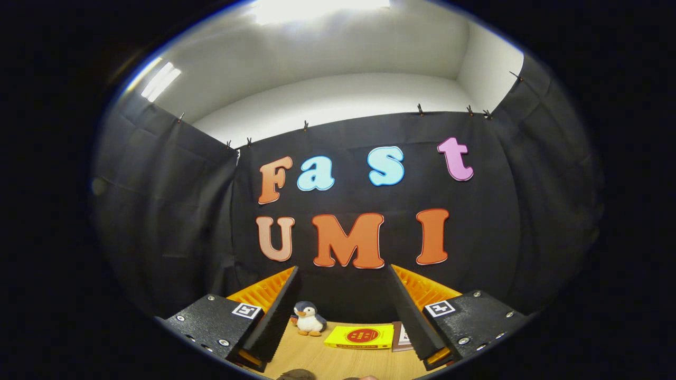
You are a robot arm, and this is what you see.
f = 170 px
Query: Tell me the distance between the camera and the spot at column 373, row 90.
Result: ~158.3 cm
Query: What is the distance between the camera and the small plush penguin seen at column 308, row 319?
Result: ~55.3 cm
Query: Which of the spot at column 225, row 225 and the spot at column 452, row 268 is at the front, depth-wise?
Result: The spot at column 452, row 268
Query: Estimate the real-world distance between the spot at column 225, row 225 and the spot at column 309, row 193.
Result: ~71.0 cm
Query: Which is farther out, the spot at column 281, row 113 or the spot at column 309, row 193?
Result: The spot at column 281, row 113
Query: please estimate depth for the spot at column 385, row 135
Result: ~92.5 cm
Query: What's the distance between the small plush penguin seen at column 308, row 319 and the spot at column 452, row 268?
Result: ~72.6 cm
Query: Checking: how far is the spot at column 246, row 131 from my camera right now?
Result: ~174.5 cm
